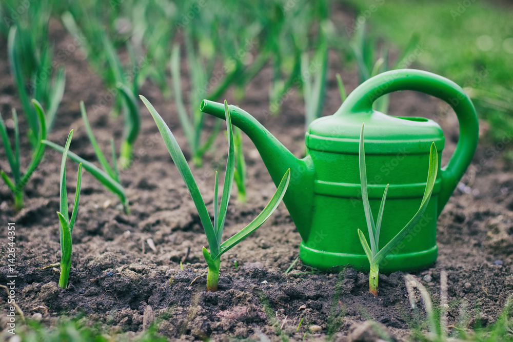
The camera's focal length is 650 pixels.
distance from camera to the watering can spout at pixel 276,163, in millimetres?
That's 746 millimetres.
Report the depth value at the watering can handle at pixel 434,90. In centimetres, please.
It's roughly 75.6 centimetres from the lens.
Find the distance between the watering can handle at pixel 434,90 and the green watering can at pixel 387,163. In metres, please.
approx 0.109 metres
